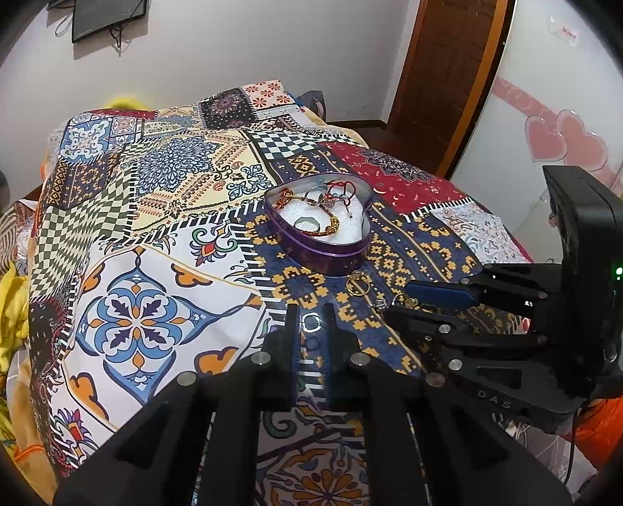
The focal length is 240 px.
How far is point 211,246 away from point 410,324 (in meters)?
0.174

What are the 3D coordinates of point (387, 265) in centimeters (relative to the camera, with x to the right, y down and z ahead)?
(6.4, 1.1, 19.7)

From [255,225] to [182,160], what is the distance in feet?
0.503

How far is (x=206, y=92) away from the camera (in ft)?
3.434

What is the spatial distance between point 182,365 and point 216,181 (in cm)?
20.8

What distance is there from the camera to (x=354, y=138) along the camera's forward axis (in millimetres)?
526

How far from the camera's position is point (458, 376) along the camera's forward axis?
0.088 meters

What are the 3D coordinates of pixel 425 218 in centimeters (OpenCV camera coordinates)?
(12.0, -3.6, 23.3)

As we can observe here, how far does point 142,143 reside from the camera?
382 mm

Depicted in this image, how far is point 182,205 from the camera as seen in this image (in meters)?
0.224

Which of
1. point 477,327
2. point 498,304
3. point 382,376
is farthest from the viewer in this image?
point 477,327

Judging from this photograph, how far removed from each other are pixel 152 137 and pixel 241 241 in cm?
41.1

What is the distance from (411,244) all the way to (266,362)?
0.177 meters

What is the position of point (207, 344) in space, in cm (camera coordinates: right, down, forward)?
(-6.4, 5.6, 13.3)

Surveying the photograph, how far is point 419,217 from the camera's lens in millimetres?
235

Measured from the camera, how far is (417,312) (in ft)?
0.476

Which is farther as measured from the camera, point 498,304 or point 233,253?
point 233,253

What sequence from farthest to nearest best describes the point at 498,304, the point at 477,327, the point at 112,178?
1. the point at 112,178
2. the point at 477,327
3. the point at 498,304

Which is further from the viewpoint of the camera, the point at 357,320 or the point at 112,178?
the point at 112,178

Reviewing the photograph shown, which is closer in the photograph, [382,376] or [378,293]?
[382,376]

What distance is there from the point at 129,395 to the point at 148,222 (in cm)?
18.3

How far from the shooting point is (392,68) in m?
1.542

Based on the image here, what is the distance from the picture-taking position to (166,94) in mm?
911
